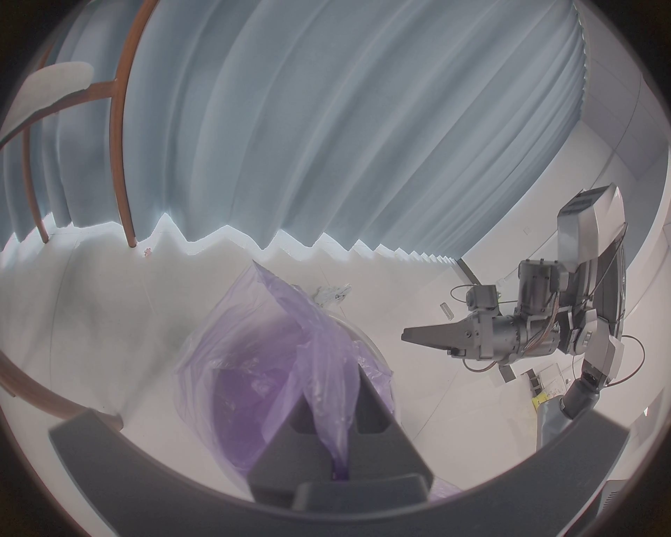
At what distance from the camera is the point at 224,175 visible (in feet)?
1.225

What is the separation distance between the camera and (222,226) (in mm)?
501

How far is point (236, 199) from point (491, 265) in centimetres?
256.6

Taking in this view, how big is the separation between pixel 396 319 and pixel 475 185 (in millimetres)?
921

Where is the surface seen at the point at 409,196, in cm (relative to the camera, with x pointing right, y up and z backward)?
(32.7, 31.8, -72.7)

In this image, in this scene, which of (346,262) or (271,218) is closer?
(271,218)

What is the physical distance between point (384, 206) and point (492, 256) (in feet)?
6.767

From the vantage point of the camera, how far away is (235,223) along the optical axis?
519mm

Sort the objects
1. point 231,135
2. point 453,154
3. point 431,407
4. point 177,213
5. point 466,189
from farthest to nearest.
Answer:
point 466,189 > point 453,154 > point 431,407 > point 177,213 > point 231,135

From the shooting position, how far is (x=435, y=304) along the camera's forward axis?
1.000m

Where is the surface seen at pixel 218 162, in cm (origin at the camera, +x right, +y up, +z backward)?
(-26.2, 23.9, -32.7)

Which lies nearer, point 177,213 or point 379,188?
point 177,213

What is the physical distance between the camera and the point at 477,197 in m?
0.966

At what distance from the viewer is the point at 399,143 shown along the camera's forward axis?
50.8 centimetres

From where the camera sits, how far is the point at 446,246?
1.473 m

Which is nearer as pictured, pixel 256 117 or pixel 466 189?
pixel 256 117

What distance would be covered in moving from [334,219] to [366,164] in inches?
11.96

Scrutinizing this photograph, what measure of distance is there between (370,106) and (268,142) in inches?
10.75

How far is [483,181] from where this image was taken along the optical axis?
84.4cm

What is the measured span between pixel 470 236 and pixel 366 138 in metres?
1.753

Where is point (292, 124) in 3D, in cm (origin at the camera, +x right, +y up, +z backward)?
(-9.2, 31.6, -32.6)

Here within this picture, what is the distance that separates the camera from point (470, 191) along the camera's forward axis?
0.885 m

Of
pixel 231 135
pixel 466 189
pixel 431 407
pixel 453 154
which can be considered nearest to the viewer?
pixel 231 135
